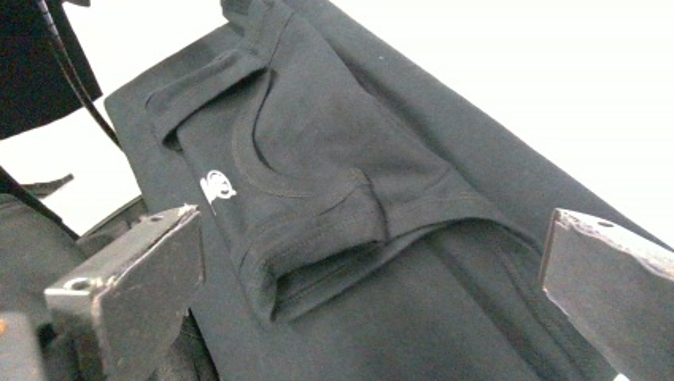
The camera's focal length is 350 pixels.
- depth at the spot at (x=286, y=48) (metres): 0.256
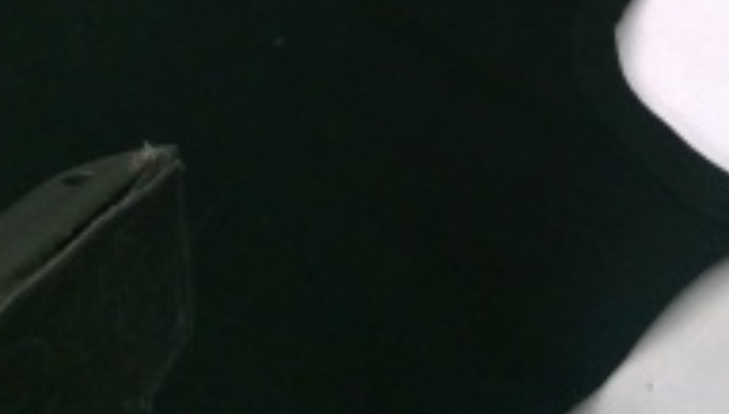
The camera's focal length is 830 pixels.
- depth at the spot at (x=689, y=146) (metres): 0.247
